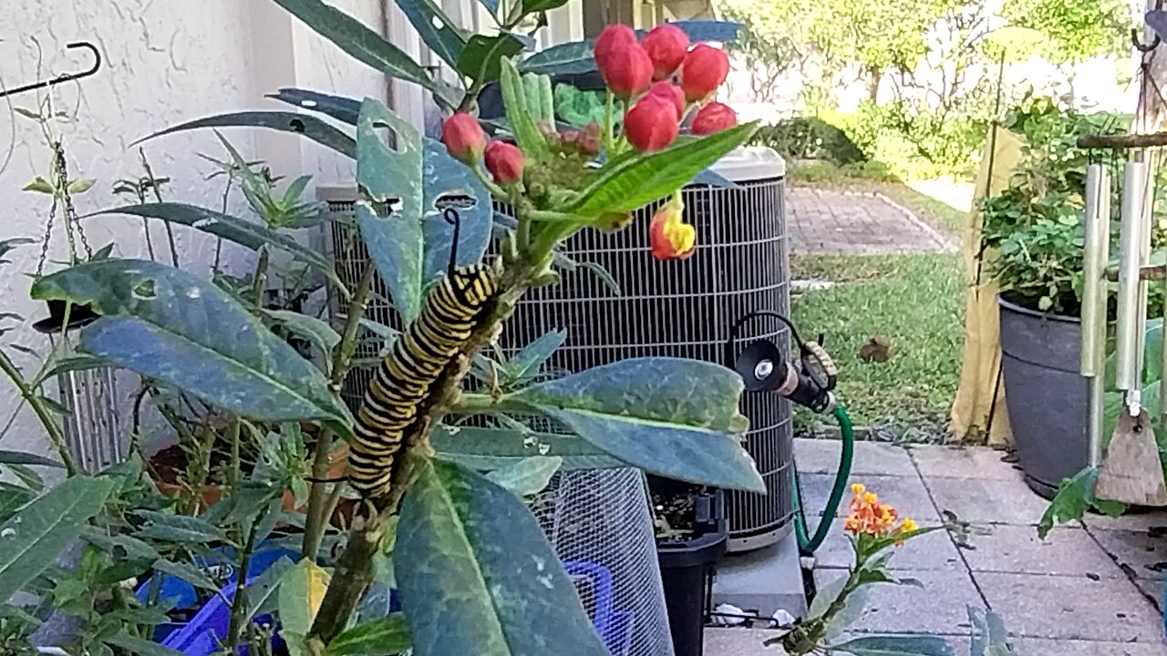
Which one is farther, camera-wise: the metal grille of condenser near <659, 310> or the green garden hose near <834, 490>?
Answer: the green garden hose
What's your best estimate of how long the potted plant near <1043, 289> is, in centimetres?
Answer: 77.5 centimetres
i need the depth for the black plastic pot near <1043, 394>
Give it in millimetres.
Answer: 3116 millimetres
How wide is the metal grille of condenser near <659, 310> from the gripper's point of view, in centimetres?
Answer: 72.1 centimetres
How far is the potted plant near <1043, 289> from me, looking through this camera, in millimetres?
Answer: 3137 millimetres
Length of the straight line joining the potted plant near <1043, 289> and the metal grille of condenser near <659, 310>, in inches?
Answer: 41.0 inches
